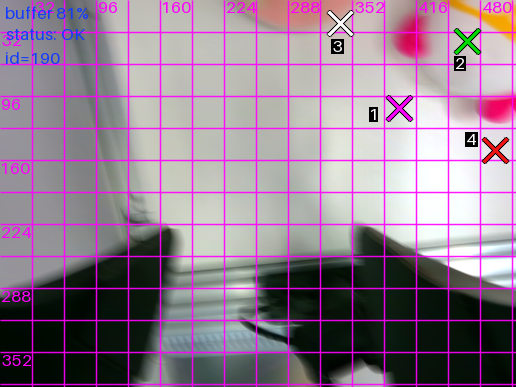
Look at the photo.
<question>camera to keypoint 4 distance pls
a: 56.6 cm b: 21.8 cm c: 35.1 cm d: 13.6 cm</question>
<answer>c: 35.1 cm</answer>
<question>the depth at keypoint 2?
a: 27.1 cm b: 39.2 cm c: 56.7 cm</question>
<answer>a: 27.1 cm</answer>
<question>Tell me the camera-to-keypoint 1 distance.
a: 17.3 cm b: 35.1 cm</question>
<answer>b: 35.1 cm</answer>
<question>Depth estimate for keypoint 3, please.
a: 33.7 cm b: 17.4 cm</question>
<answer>a: 33.7 cm</answer>
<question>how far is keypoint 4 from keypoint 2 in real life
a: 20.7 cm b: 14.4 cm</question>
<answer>b: 14.4 cm</answer>
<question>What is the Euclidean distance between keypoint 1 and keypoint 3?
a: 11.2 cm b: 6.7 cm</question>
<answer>a: 11.2 cm</answer>
